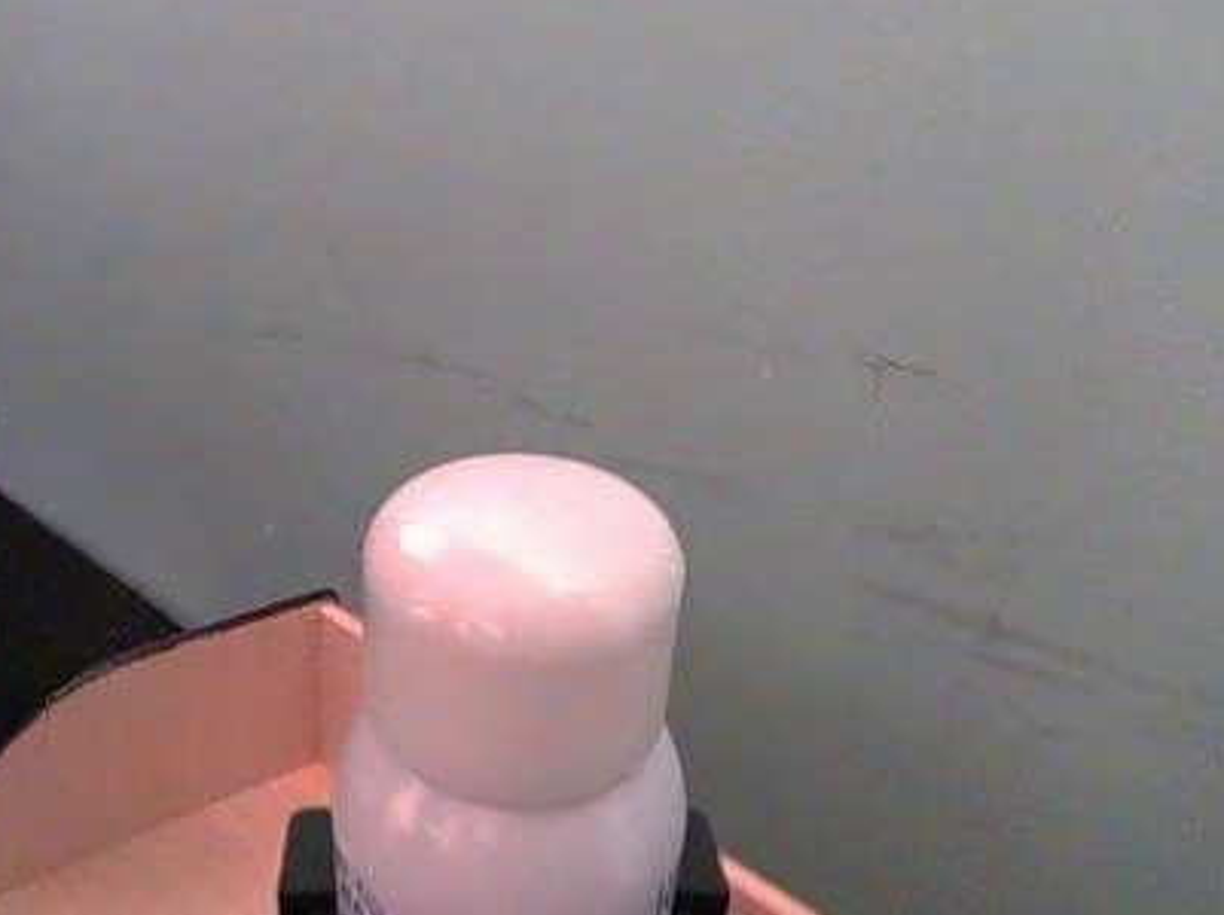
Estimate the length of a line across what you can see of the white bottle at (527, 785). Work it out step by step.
Physical span ≈ 3.9 cm
Endpoints: (337, 785), (682, 785)
Span in the image = 682 - 337 = 345 px
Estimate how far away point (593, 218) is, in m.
0.368
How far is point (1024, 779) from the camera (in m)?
0.303
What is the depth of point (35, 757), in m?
0.305
